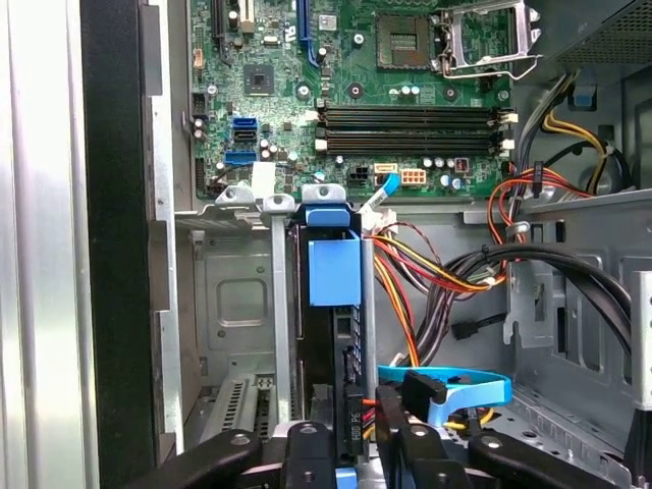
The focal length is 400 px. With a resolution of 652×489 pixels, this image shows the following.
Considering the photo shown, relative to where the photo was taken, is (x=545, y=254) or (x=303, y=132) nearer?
(x=545, y=254)

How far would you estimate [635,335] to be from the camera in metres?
0.177

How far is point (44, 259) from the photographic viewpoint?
13.0 cm

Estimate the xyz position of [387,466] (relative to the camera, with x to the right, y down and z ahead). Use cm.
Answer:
(1.8, 6.5, 12.1)

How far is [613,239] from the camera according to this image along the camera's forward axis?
22.7 cm

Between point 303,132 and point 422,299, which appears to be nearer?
point 303,132

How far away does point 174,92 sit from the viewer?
0.246 metres

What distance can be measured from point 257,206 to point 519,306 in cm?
20.9

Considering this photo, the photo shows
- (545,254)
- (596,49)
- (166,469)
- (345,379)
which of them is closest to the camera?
(166,469)

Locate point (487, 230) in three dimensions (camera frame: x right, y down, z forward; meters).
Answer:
(0.134, -0.016, 0.334)

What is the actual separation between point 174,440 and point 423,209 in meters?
0.245

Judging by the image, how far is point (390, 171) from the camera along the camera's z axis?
30.3 cm

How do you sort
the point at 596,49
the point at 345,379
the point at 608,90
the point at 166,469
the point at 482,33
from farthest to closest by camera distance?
the point at 608,90 > the point at 482,33 > the point at 596,49 > the point at 345,379 > the point at 166,469

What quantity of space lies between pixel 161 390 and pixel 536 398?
267 mm

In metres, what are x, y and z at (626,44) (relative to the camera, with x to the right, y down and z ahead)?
(0.203, -0.140, 0.271)

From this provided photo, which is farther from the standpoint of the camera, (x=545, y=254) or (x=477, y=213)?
(x=477, y=213)

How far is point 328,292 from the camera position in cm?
16.1

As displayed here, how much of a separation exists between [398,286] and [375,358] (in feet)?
0.272

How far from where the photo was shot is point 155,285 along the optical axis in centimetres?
14.2

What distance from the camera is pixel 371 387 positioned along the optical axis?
174 millimetres

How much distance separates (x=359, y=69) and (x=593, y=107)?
0.206 metres

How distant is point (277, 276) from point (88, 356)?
0.235ft

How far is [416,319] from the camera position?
323 mm
